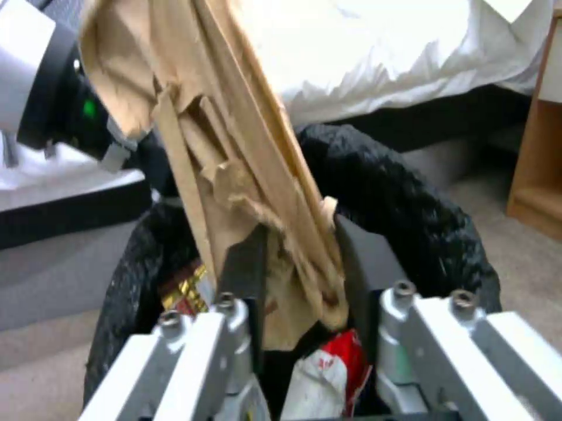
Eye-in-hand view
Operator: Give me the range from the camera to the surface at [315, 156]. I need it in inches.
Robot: 10.5
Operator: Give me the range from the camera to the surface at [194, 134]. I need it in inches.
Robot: 4.7
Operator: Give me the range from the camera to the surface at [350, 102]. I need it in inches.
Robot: 24.5
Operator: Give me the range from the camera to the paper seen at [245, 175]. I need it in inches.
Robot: 4.7
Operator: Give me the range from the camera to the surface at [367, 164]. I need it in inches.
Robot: 9.1
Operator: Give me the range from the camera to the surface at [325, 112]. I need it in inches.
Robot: 24.3
